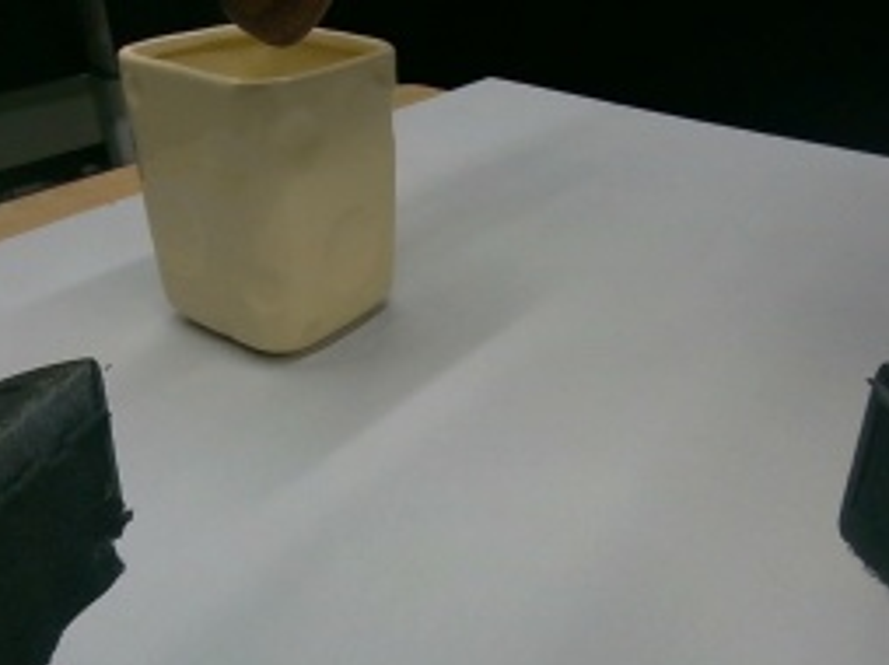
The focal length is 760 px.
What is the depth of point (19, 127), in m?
1.645
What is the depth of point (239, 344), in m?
0.323
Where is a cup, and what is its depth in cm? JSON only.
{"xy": [264, 141], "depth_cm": 25.4}
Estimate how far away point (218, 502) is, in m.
0.246
